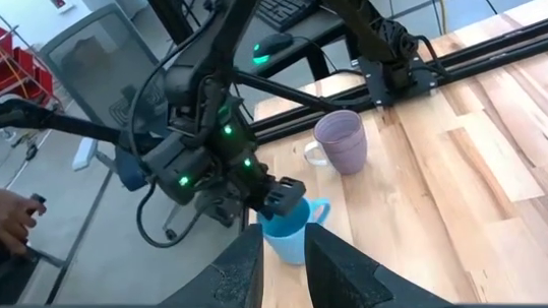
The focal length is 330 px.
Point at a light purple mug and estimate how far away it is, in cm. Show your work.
Position in the image: (341, 135)
Edges: (313, 131), (366, 149)
Span in the image = √((366 - 313)² + (149 - 131)²) = 56 px
Actual span ≈ 10.1 cm
Distance = focal length · actual span / span in the image = 330 · 10.1 / 56 = 59.5 cm
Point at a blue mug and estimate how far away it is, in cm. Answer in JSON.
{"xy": [284, 229], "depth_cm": 53.0}
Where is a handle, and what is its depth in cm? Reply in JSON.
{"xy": [313, 145], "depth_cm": 60.1}
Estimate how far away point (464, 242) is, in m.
0.47
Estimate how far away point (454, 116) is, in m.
0.62
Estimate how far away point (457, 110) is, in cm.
62.6
